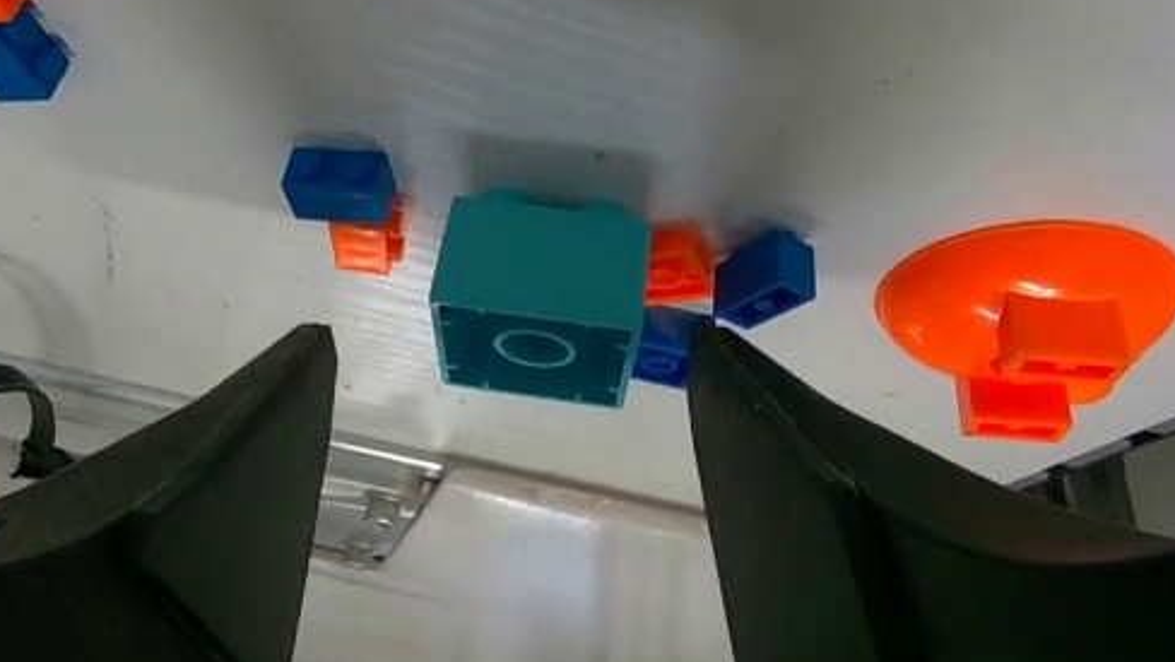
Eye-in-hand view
After rotating this photo by 360 degrees, is the teal lego brick near column 538, row 299 to the left or right of the blue brick near column 766, row 275?
Left
Would the teal lego brick near column 538, row 299 overhang the gripper more than the blue brick near column 766, row 275 does?
Yes
If a camera held a short fixed distance away must tile images to capture a whole object, which of the teal lego brick near column 538, row 299 or the blue brick near column 766, row 275 would need more tiles?
The teal lego brick
After a quarter turn to the left, which edge would the blue brick near column 766, row 275 be closer to, the bottom or top?
Top
